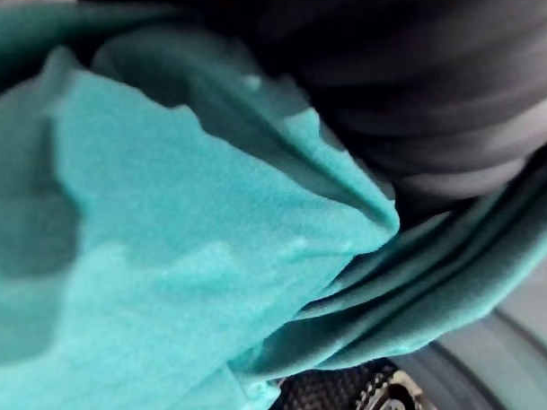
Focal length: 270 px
Which is closest to the camera between the point at (7,397) and the point at (359,327)?

The point at (7,397).

Can you tell if the teal garment seen at (170,248) is more than 2cm away from the camera?

Yes.

distance camera the point at (83,315)

Approximately 5.6cm.

